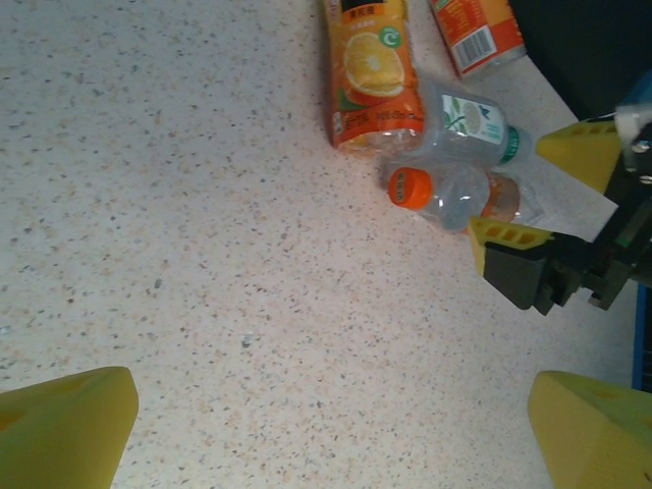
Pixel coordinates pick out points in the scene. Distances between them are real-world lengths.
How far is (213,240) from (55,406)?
170mm

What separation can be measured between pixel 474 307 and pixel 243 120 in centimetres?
27.4

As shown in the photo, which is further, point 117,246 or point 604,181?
point 604,181

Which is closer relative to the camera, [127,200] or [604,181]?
[127,200]

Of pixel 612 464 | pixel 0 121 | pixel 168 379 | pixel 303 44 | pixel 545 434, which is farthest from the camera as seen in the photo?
pixel 303 44

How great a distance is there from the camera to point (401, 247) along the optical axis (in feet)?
1.085

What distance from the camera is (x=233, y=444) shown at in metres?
0.235

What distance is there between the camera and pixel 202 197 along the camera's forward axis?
23.5 cm

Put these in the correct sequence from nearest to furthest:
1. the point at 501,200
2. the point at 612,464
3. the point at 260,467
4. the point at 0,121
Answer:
the point at 612,464 < the point at 0,121 < the point at 260,467 < the point at 501,200

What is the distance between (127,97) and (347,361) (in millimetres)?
220

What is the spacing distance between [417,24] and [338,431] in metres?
0.354

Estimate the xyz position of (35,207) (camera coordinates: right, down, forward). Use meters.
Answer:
(-0.139, -0.017, 0.187)

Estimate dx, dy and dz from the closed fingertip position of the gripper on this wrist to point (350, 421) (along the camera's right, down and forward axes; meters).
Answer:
(0.017, 0.094, 0.194)

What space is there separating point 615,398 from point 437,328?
28.5cm

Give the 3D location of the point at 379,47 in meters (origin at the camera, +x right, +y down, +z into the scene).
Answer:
(0.034, -0.124, 0.249)

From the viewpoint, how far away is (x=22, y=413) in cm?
7.1

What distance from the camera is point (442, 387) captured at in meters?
0.348

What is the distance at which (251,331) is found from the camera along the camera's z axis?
0.811ft

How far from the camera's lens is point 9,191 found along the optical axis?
0.598 feet

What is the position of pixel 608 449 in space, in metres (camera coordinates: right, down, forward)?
(0.048, 0.035, 0.067)

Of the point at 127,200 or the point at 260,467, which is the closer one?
the point at 127,200

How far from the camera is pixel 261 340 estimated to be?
251 millimetres

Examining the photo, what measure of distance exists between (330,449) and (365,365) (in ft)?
0.207

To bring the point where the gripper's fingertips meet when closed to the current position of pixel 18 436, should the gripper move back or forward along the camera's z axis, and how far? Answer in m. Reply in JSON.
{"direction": "back", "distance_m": 0.030}

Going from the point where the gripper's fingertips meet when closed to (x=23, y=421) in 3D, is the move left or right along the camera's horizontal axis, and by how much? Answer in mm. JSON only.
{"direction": "left", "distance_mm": 53}

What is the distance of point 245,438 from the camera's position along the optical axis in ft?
0.784

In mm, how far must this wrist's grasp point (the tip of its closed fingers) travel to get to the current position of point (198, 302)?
156
